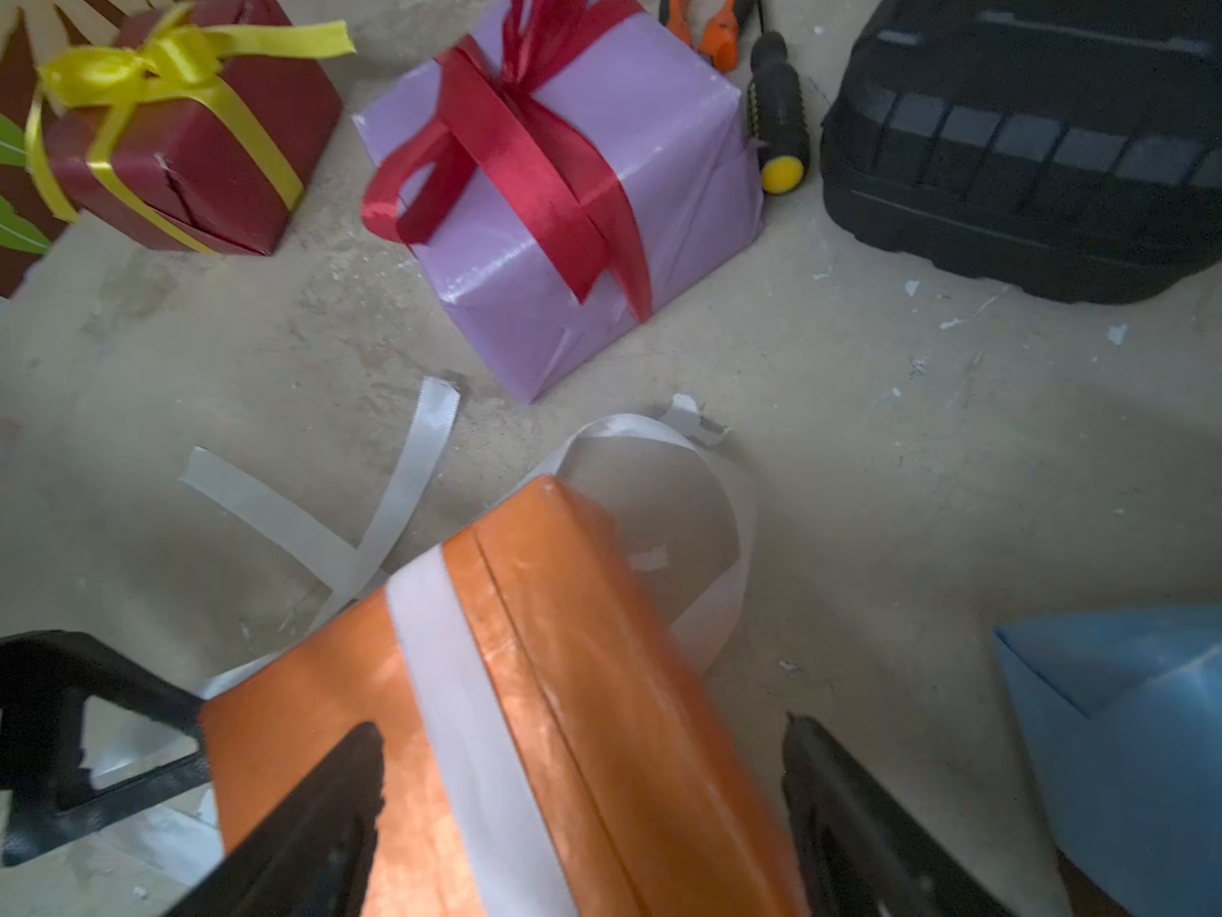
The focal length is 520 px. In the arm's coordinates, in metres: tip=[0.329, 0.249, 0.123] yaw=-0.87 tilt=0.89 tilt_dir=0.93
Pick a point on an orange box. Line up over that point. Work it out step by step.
Orange box: at (668, 835)
Going straight down, the gripper lands at: (620, 736)
Offset right in the picture ≈ 0.011 m
Offset up in the picture ≈ -0.018 m
Picture right, in the arm's axes = (cos(yaw), sin(yaw)) = (cos(-0.87), sin(-0.87)) = (0.645, -0.764)
Picture up, in the arm's axes = (-sin(yaw), cos(yaw)) = (0.764, 0.645)
Move = offset right × picture right + offset up × picture up = 0.011 × (0.645, -0.764) + (-0.018) × (0.764, 0.645) = (-0.007, -0.020) m
Goal = tip + move = (0.329, 0.249) + (-0.007, -0.020) = (0.322, 0.229) m
Length of the move = √((-0.007)² + (-0.020)²) = 0.021 m
Lined up before moving (within 0.02 m)? 0.021 ≥ 0.02, so no
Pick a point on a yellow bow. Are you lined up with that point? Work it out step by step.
Yellow bow: at (118, 78)
Going straight down, the gripper lands at: (620, 736)
Offset right in the picture ≈ -0.303 m
Offset up in the picture ≈ 0.326 m
Picture right, in the arm's axes = (cos(yaw), sin(yaw)) = (cos(-0.87), sin(-0.87)) = (0.645, -0.764)
Picture up, in the arm's axes = (-sin(yaw), cos(yaw)) = (0.764, 0.645)
Move = offset right × picture right + offset up × picture up = -0.303 × (0.645, -0.764) + 0.326 × (0.764, 0.645) = (0.054, 0.442) m
Goal = tip + move = (0.329, 0.249) + (0.054, 0.442) = (0.383, 0.691) m
Length of the move = √(0.054² + 0.442²) = 0.445 m
Lined up (within 0.02 m)? 0.445 ≥ 0.02, so no
